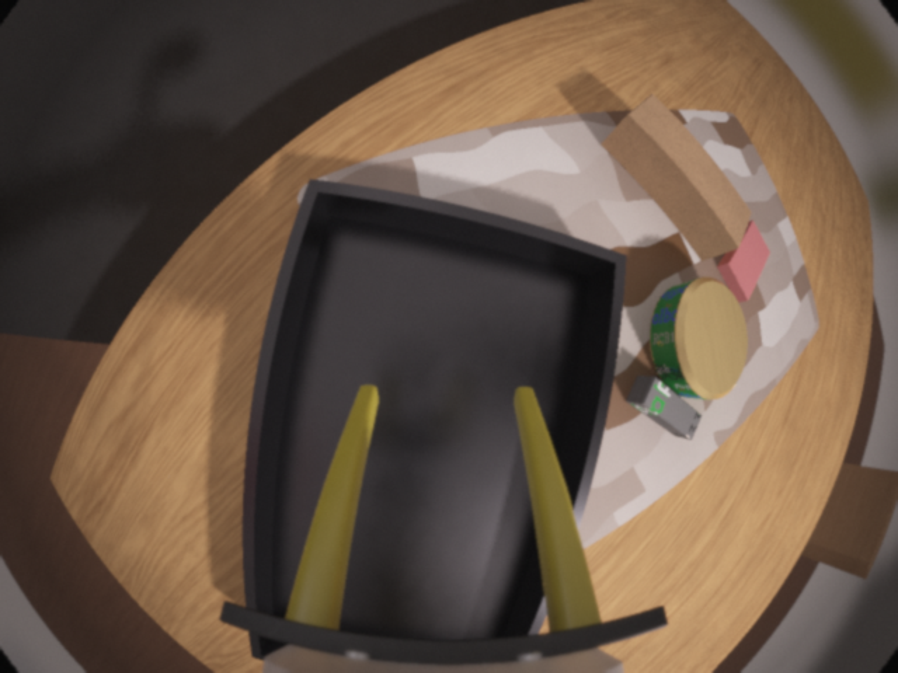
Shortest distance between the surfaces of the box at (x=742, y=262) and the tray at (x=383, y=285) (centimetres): 13.6 cm
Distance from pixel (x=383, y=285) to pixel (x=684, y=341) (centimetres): 18.3 cm
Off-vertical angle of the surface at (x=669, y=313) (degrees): 0 degrees
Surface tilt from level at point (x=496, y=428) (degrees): 0 degrees
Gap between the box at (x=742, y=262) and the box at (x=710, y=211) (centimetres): 1.7 cm
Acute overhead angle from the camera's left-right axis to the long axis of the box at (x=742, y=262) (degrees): 40 degrees
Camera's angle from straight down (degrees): 8 degrees
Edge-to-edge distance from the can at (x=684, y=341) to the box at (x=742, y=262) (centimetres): 3.7 cm
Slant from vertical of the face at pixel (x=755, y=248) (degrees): 90 degrees
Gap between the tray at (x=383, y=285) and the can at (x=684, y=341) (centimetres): 4.8 cm
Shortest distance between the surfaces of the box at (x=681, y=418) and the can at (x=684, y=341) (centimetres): 0.5 cm
